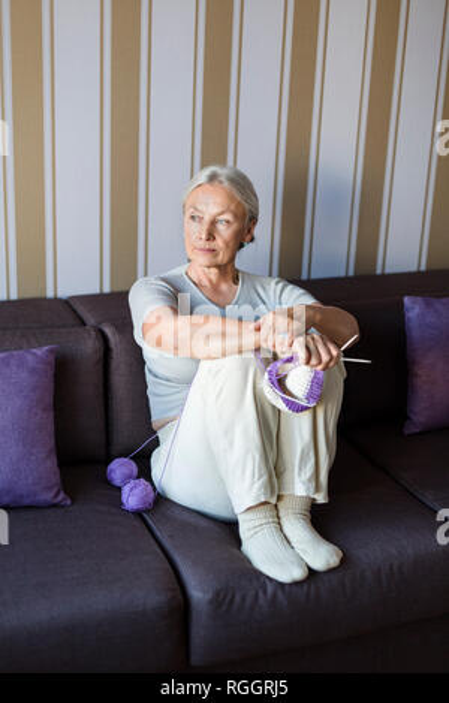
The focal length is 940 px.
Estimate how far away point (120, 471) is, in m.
2.32
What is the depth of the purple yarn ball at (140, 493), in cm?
220.7
